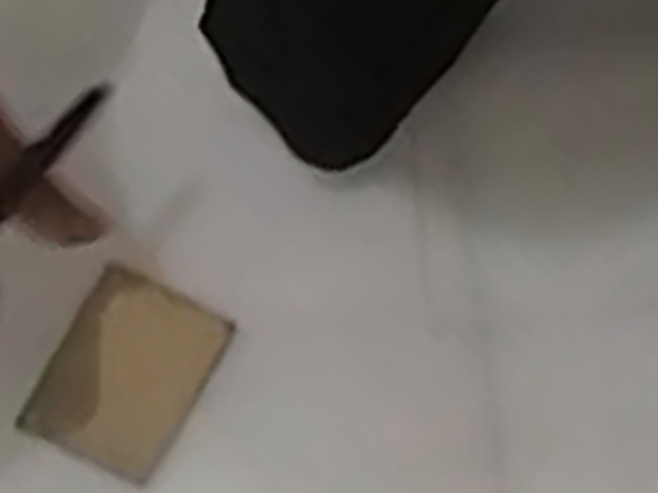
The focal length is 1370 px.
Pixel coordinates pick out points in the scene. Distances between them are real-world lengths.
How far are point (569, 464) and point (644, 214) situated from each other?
10.4 cm

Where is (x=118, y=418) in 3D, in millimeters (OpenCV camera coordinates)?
(-78, 65, 525)

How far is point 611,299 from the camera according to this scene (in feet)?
1.714

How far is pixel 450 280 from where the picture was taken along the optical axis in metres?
0.527

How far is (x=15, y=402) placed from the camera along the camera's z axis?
1.760ft

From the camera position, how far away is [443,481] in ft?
1.672

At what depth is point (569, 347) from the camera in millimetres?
519

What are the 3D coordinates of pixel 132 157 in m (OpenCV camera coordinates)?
(-0.075, -0.034, 0.550)

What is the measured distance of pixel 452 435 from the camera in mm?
514

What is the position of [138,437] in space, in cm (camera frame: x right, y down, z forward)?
(-7.0, 7.2, 52.2)

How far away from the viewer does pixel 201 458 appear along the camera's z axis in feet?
1.693

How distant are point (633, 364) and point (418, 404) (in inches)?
3.34

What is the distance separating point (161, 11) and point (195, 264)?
0.340 feet

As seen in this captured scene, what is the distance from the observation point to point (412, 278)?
20.80 inches

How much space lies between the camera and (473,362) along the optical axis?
51.9 centimetres
